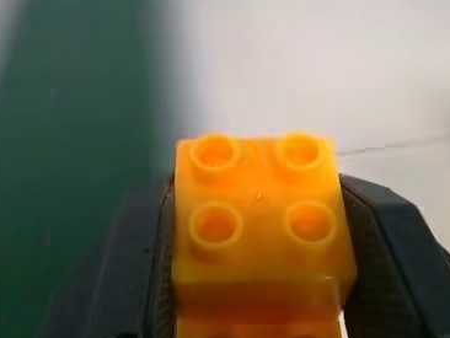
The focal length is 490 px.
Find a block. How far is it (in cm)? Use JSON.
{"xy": [261, 248], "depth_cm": 8.0}
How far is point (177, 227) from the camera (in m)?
0.083
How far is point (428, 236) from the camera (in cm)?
7.0
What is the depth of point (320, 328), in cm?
8.3
